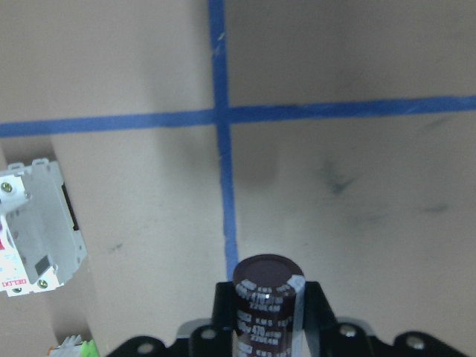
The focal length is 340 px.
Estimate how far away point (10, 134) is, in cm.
21.1
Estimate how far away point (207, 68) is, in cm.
20.1
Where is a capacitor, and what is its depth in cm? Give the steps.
Pixel: (268, 280)
Edge pixels: (236, 305), (303, 305)
Span in pixels = 303 - 236 = 67 px
Physical span ≈ 2.8 cm
Distance from the camera = focal length * physical span / span in pixels = 340 * 2.8 / 67 = 14.2 cm
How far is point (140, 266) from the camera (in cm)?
24.1
